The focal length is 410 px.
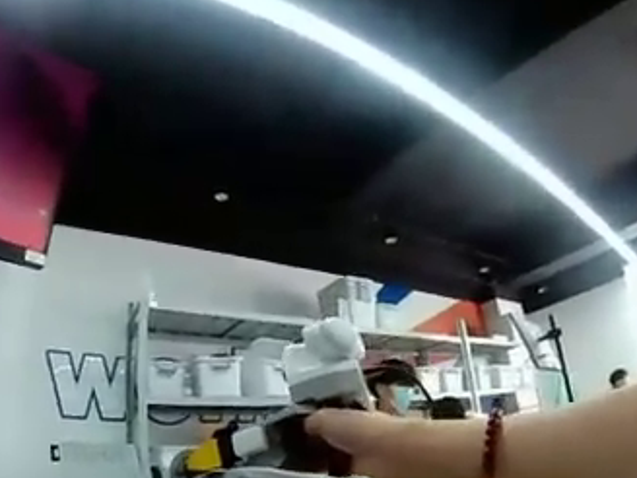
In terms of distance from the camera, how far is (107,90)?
227.5cm

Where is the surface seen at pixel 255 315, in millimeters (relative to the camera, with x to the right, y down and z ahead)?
(-435, 512, 2744)

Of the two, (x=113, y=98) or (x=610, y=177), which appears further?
(x=610, y=177)

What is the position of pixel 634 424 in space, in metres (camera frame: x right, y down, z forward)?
(0.204, 0.113, 0.186)

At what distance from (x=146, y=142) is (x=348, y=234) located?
1977 millimetres

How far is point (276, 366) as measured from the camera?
2513 millimetres

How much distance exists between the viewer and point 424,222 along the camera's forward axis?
3.858 metres

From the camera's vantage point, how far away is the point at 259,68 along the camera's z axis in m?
2.386

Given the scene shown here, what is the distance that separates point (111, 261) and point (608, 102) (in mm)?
4071

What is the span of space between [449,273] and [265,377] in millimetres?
2826

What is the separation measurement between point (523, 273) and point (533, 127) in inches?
103.68

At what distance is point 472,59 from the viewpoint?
2.416 metres

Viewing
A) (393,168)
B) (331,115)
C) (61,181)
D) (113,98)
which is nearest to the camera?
(61,181)

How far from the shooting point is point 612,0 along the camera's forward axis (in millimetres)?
1785

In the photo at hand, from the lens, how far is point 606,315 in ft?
14.980

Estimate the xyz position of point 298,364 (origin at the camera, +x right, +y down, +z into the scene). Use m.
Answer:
(-0.019, 0.108, 0.344)

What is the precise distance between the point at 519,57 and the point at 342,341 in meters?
2.748

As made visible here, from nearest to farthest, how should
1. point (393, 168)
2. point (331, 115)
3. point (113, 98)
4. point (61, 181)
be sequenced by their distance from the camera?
point (61, 181), point (113, 98), point (331, 115), point (393, 168)

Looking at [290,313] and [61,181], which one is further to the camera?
[290,313]

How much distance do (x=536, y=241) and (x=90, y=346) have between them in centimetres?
463.2

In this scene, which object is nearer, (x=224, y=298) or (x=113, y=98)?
(x=113, y=98)

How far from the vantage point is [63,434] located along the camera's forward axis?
2.081 metres

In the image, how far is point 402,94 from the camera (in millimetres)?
2651
